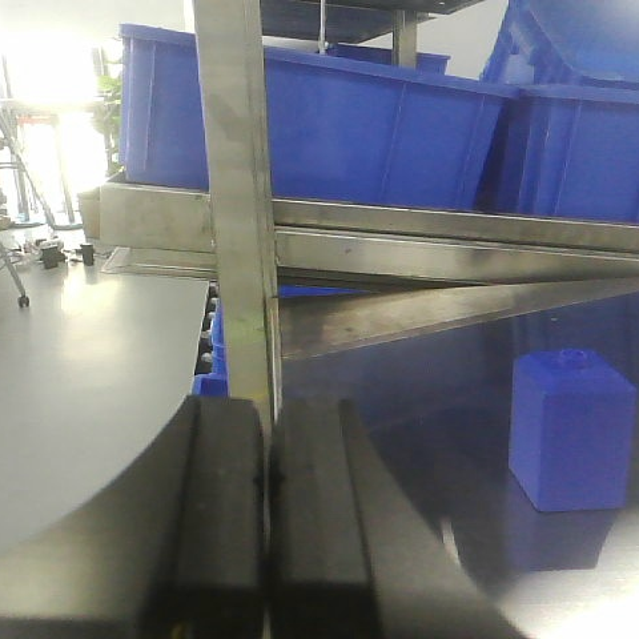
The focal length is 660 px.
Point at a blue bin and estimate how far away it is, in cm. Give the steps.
Location: (593, 153)
Opposite edges: (588, 218), (597, 89)
Size in the image = √((597 − 588)² + (218 − 89)²) = 129 px
Actual size ≈ 14.4 cm
Depth = focal length × actual size / size in the image = 660 × 14.4 / 129 = 73.7 cm
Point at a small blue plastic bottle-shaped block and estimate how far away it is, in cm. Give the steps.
Location: (573, 402)
Opposite edges: (568, 510), (576, 351)
Size in the image = √((576 − 568)² + (510 − 351)²) = 159 px
Actual size ≈ 8.0 cm
Depth = focal length × actual size / size in the image = 660 × 8.0 / 159 = 33.2 cm
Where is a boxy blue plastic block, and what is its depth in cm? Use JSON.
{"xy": [597, 43], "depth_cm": 101.5}
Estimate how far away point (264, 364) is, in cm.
69.8
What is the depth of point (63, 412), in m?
2.049
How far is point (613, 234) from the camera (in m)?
0.749
